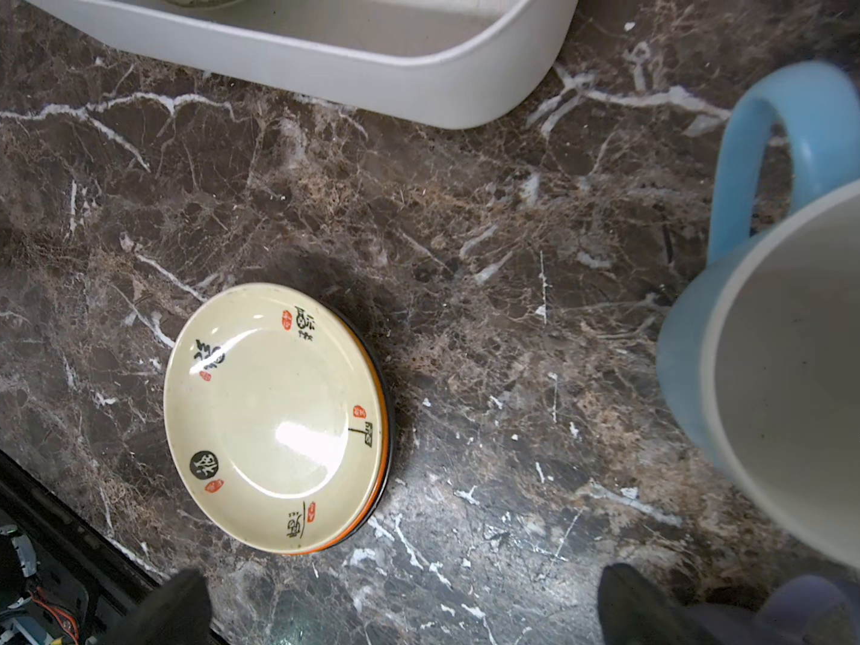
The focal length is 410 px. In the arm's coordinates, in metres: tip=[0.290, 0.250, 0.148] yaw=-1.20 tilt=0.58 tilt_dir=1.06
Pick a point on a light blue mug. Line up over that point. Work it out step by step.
Light blue mug: pixel (821, 339)
Where the gripper would land: (497, 448)
Offset right in the image ≈ 0.131 m
Offset up in the image ≈ 0.055 m
Image right, in the arm's axes = (cos(yaw), sin(yaw)) = (cos(-1.20), sin(-1.20)) = (0.362, -0.932)
Image up, in the arm's axes = (-sin(yaw), cos(yaw)) = (0.932, 0.362)
Move = offset right * image right + offset up * image up = 0.131 * (0.362, -0.932) + 0.055 * (0.932, 0.362) = (0.099, -0.102) m
Goal = tip + move = (0.290, 0.250) + (0.099, -0.102) = (0.389, 0.148) m
Distance to move = sqrt(0.099^2 + (-0.102)^2) = 0.142 m
Lined up to begin with (within 0.02 m)? 0.142 >= 0.02, so no
